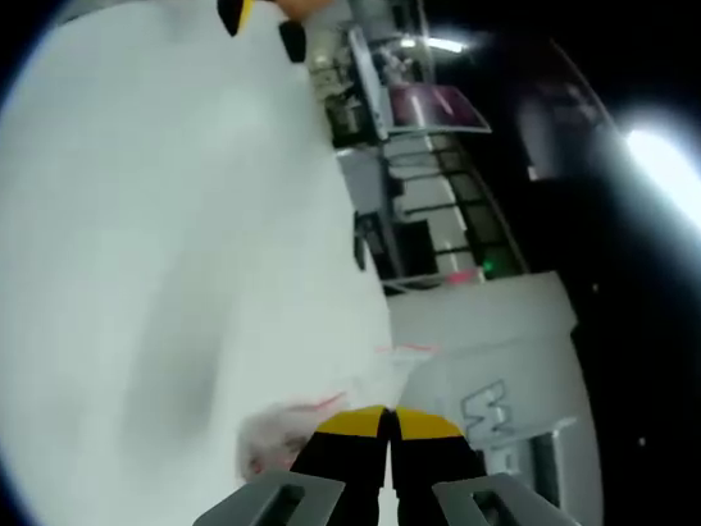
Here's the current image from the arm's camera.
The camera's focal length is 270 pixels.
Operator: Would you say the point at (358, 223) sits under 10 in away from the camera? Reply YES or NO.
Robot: NO
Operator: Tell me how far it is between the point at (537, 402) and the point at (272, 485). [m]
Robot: I get 2.952 m.
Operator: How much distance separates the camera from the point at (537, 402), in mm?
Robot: 1944 mm.
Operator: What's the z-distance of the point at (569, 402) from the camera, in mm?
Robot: The depth is 1802 mm.
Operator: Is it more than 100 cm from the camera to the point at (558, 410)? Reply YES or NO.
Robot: YES
